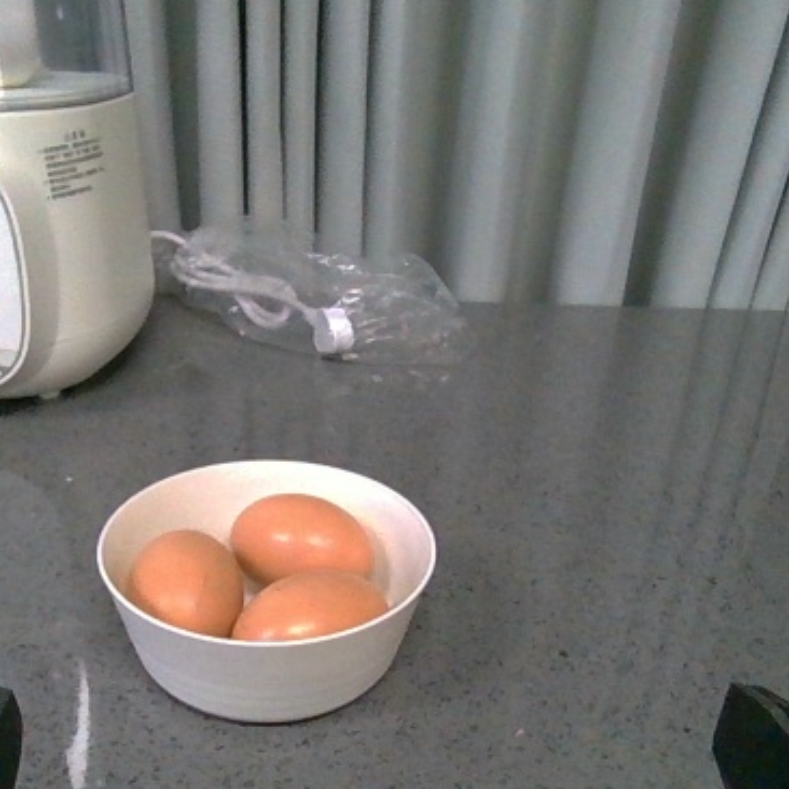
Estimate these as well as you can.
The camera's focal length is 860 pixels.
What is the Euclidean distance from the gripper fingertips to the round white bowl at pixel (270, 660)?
approx. 162mm

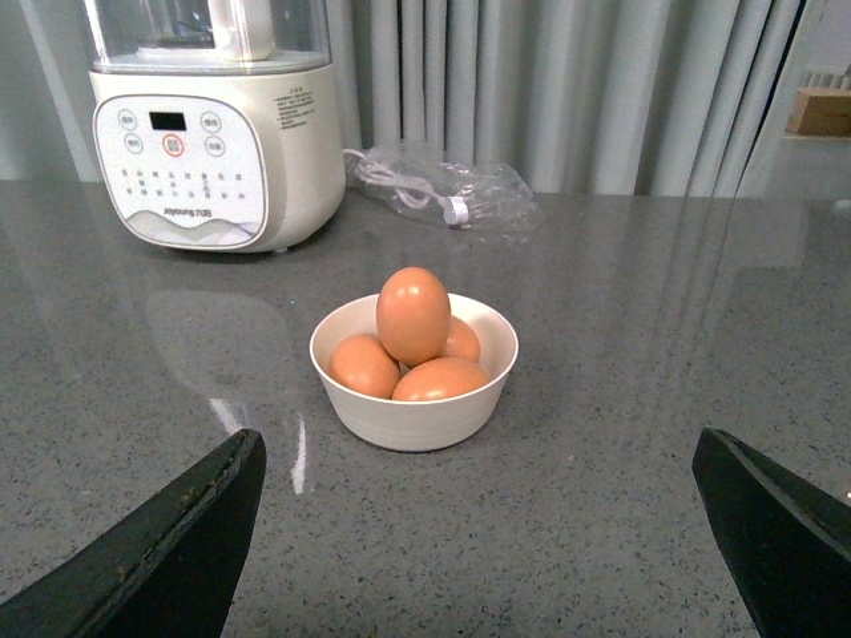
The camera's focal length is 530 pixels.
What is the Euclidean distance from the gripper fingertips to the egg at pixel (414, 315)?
approx. 184mm

